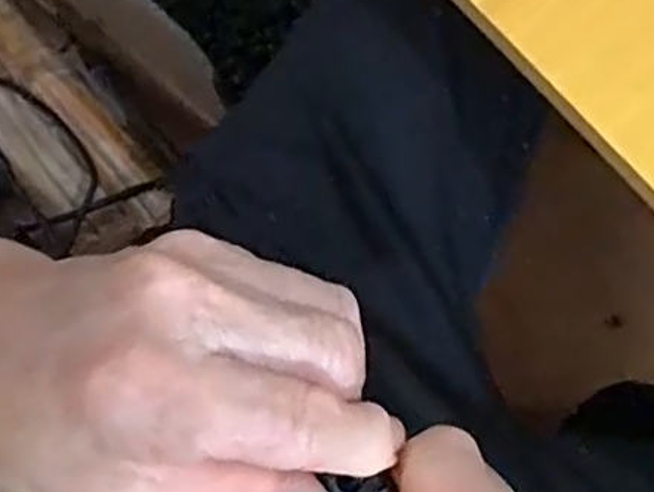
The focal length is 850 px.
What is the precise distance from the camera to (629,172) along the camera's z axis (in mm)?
306

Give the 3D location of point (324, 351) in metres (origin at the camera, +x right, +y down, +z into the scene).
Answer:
(0.000, 0.025, 0.202)

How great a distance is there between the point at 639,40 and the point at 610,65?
0.59 inches

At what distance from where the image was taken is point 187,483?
0.203 meters

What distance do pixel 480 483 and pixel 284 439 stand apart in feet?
0.188

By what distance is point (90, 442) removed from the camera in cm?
18.2

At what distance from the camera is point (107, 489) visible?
7.70 inches

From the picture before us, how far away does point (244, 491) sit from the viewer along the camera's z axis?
0.693ft

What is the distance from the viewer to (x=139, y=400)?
0.569 feet

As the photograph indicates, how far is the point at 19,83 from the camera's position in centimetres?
64.7

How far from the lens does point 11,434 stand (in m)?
0.188

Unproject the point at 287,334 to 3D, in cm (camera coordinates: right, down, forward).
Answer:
(-0.9, 2.0, 19.8)

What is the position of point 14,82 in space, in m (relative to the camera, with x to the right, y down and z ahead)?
(-0.227, -0.118, 0.650)

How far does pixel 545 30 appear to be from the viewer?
31.9 centimetres
